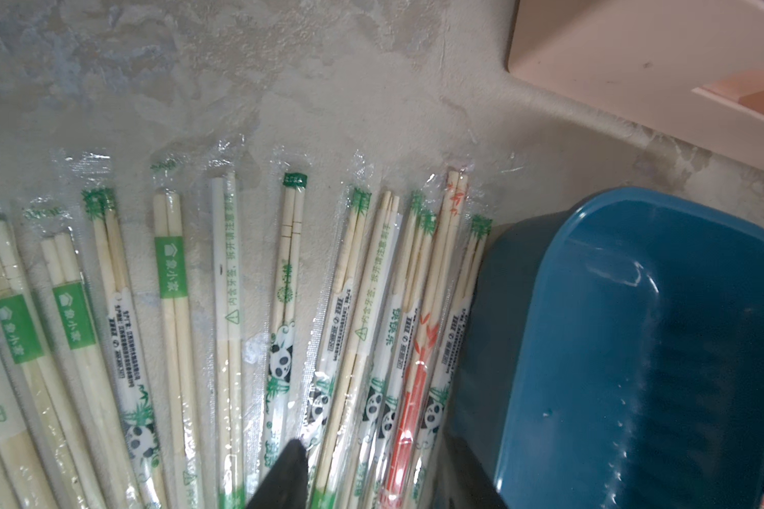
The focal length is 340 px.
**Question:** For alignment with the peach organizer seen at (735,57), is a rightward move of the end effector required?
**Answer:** yes

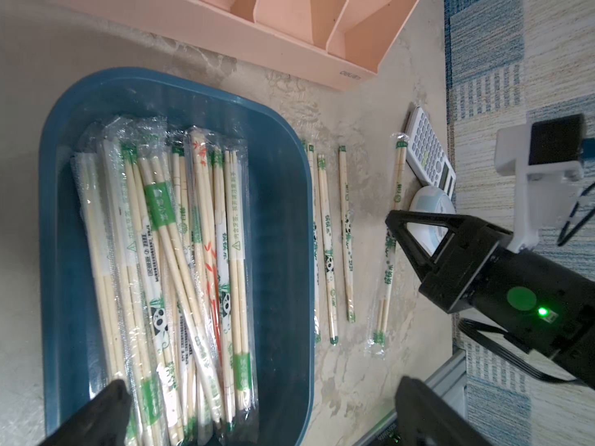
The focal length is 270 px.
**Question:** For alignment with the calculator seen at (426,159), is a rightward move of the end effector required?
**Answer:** yes

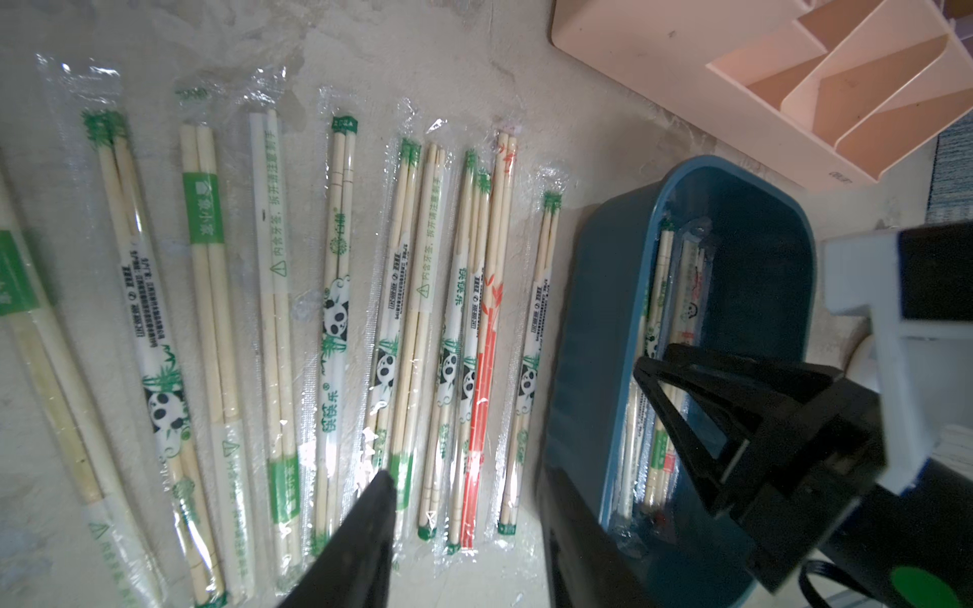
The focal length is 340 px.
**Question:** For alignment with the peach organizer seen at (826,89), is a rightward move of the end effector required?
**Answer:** yes

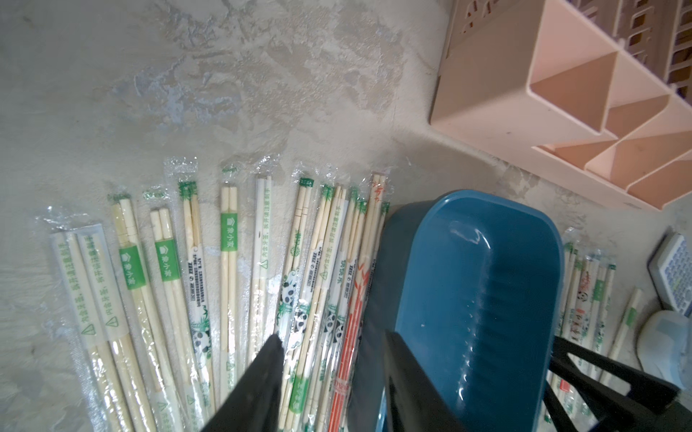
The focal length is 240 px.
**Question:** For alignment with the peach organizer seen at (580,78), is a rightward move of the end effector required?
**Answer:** yes

